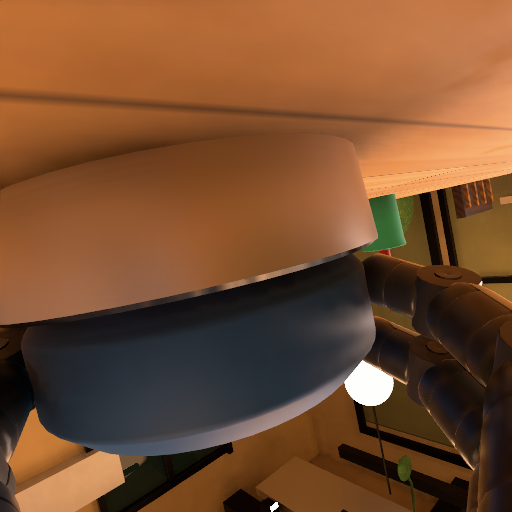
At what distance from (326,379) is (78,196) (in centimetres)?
6.7

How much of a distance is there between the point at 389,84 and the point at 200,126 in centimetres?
3.3

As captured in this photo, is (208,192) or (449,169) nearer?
(208,192)

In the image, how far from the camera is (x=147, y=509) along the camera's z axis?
3557mm

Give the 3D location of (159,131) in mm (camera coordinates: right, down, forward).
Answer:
(-16, -21, 61)

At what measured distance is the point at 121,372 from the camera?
7.8cm

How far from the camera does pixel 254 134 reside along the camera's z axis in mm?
76

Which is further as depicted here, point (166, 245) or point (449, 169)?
point (449, 169)

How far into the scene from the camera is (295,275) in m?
0.09

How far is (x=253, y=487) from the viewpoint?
4.34m

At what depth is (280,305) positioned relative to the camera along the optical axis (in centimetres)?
8.2

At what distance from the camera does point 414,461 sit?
12.892 ft

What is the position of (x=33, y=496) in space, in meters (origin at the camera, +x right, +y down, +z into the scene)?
(-1.724, 1.863, 2.873)

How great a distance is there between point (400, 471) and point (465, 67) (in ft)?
10.92

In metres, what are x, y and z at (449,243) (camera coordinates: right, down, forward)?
(1.656, -0.107, 3.175)

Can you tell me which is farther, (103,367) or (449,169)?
(449,169)

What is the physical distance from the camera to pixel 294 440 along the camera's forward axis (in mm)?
4807

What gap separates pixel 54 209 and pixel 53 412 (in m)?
0.05

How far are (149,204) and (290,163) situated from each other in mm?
31

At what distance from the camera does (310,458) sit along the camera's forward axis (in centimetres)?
495.7

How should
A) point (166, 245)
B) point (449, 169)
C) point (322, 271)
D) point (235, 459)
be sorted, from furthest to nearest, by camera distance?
point (235, 459) → point (449, 169) → point (322, 271) → point (166, 245)

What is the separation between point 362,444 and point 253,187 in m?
5.08

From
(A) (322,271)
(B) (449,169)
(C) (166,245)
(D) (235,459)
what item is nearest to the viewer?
(C) (166,245)
